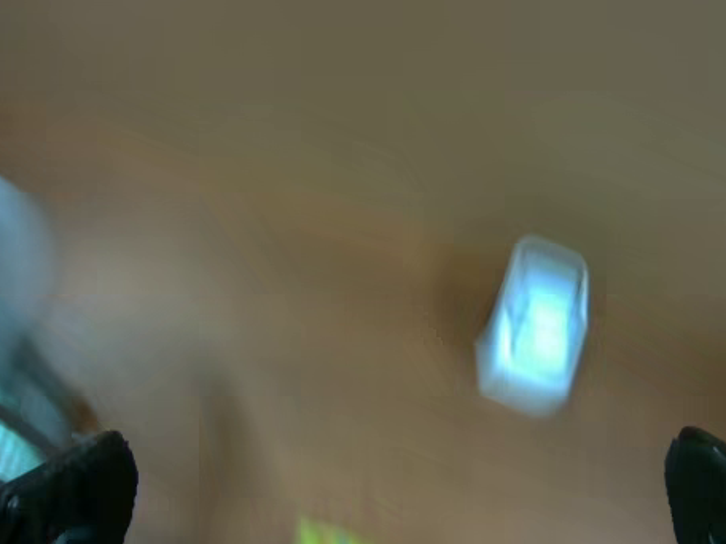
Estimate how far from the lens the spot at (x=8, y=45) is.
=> The spot at (x=8, y=45) has a depth from the camera of 56.4cm.
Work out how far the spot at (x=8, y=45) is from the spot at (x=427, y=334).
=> The spot at (x=8, y=45) and the spot at (x=427, y=334) sit about 54.6cm from each other.
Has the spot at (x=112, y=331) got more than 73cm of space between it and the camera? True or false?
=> false
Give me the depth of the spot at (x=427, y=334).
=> The spot at (x=427, y=334) sits 62.4cm from the camera.
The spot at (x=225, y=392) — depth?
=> Seen from the camera, the spot at (x=225, y=392) lies at a depth of 54.9cm.
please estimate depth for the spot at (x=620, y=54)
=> Relative to the camera, the spot at (x=620, y=54) sits at a depth of 38.9cm.
